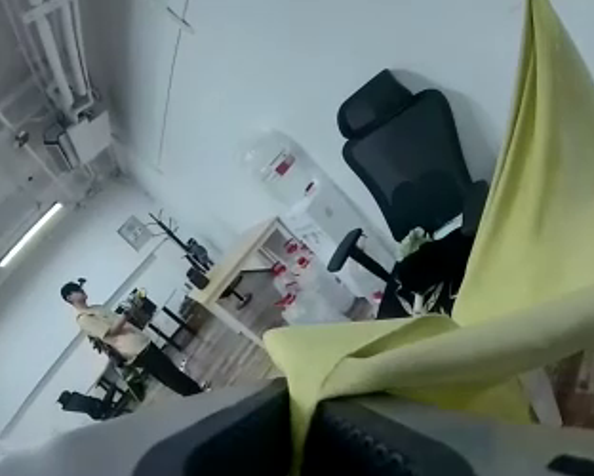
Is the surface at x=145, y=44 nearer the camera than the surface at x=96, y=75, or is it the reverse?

The surface at x=145, y=44 is nearer the lens.

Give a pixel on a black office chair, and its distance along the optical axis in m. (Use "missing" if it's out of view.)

x=414, y=166, 1.1 m

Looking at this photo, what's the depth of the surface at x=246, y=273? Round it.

It's 4.7 m away.

